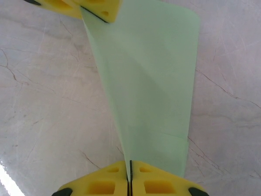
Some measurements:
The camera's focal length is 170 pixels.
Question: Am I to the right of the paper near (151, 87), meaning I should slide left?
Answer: No.

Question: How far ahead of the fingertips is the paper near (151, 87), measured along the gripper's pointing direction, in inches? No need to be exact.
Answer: 2 inches.

